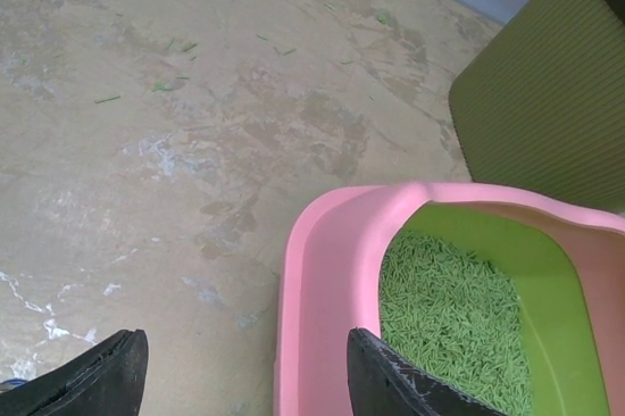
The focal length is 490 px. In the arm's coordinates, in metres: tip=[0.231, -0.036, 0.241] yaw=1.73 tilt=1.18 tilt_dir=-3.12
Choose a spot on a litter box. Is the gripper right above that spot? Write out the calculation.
Litter box: pixel (569, 250)
Spot straight below the gripper: (158, 388)
Error right in the picture ~ 0.308 m
Error up in the picture ~ 0.107 m
Picture right, in the arm's axes = (cos(yaw), sin(yaw)) = (cos(1.73), sin(1.73)) = (-0.159, 0.987)
Picture up, in the arm's axes = (-sin(yaw), cos(yaw)) = (-0.987, -0.159)
Move = error right * picture right + error up * picture up = 0.308 * (-0.159, 0.987) + 0.107 * (-0.987, -0.159) = (-0.155, 0.287) m
New position = tip + move = (0.231, -0.036) + (-0.155, 0.287) = (0.076, 0.251) m
Length of the move = sqrt((-0.155)**2 + 0.287**2) = 0.326 m
Lined up (within 0.02 m)? 0.326 >= 0.02, so no
